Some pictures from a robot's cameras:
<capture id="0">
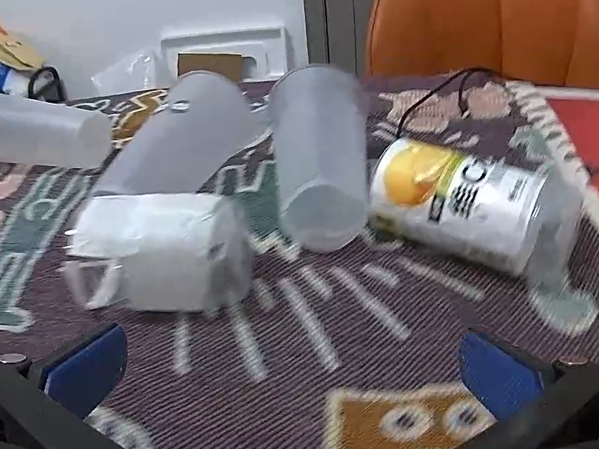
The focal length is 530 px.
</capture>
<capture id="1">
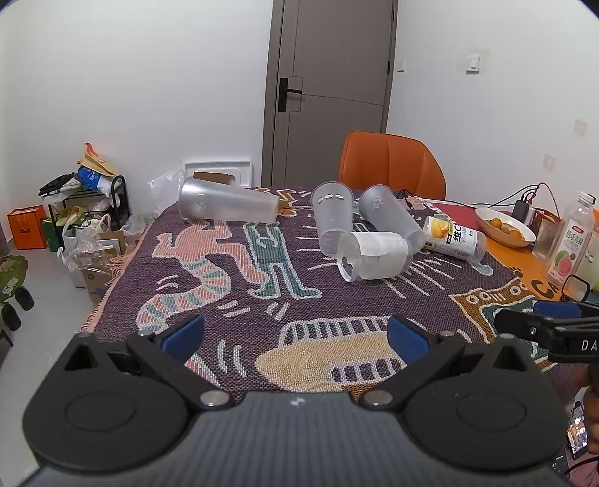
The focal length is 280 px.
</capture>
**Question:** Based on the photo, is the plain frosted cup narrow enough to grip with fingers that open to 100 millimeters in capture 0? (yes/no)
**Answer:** yes

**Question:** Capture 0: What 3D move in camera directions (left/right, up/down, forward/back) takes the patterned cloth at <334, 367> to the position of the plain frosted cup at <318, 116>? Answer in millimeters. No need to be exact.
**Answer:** left: 2, up: 146, forward: 118

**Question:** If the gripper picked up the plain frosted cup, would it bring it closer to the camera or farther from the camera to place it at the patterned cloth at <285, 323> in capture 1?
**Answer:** closer

